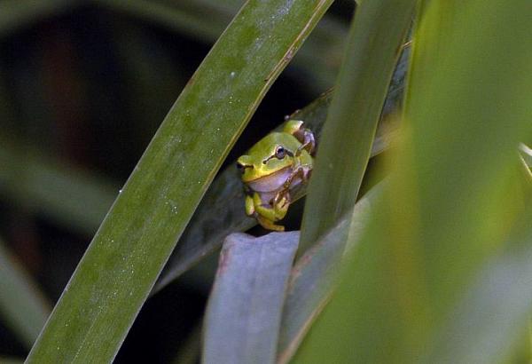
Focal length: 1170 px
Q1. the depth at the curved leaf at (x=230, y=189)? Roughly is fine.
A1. approx. 30 cm

